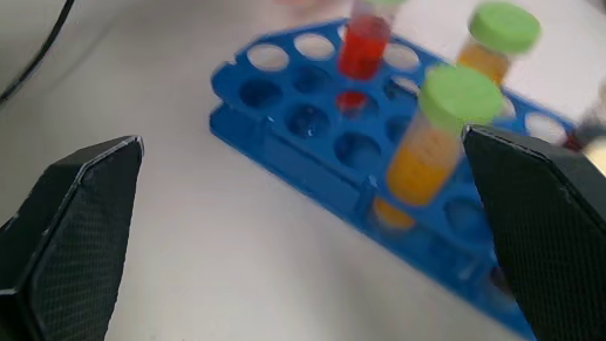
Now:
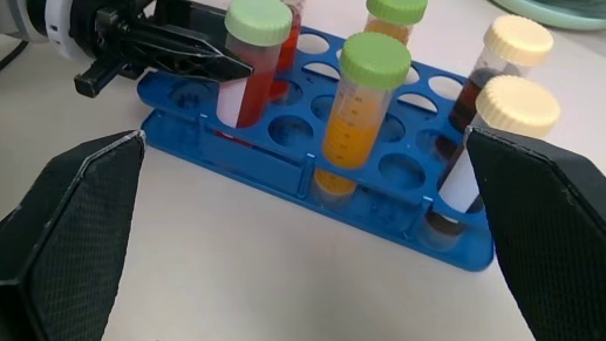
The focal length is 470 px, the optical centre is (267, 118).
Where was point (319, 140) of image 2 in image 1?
[384, 167]
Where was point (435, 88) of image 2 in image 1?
[532, 126]
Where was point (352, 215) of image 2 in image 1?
[407, 251]
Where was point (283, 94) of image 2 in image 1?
[358, 106]
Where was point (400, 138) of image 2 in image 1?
hidden
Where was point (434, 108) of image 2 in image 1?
hidden
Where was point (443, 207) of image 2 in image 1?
hidden
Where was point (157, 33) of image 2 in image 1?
moved
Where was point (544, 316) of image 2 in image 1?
on the gripper
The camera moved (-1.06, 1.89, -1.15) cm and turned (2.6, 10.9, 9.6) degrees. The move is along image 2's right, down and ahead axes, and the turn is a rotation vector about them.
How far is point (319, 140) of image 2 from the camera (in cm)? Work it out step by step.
Same point in image 1: (384, 167)
Lens distortion: small
With the camera's turn undone = (384, 167) rotated by (-2.6, -10.9, -9.6) degrees = (301, 174)
Parallax in y = 174 − 140 = 34 px
Pixels from centre = 174 − 118 = 56 px
Depth = (focal length × move down − pixels from centre × move ahead) / parallax = (470 × 1.89 − 56 × (-1.15)) / 34 = (888.3 − (-64.4)) / 34 = 952.7 / 34 = 28.0 cm
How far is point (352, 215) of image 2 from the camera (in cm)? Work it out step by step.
Same point in image 1: (407, 251)
Lens distortion: small
With the camera's turn undone = (407, 251) rotated by (-2.6, -10.9, -9.6) degrees = (336, 251)
Parallax in y = 251 − 215 = 36 px
Pixels from centre = 251 − 118 = 133 px
Depth = (focal length × move down − pixels from centre × move ahead) / parallax = (470 × 1.89 − 133 × (-1.15)) / 36 = (888.3 − (-152.95)) / 36 = 1041.25 / 36 = 28.9 cm
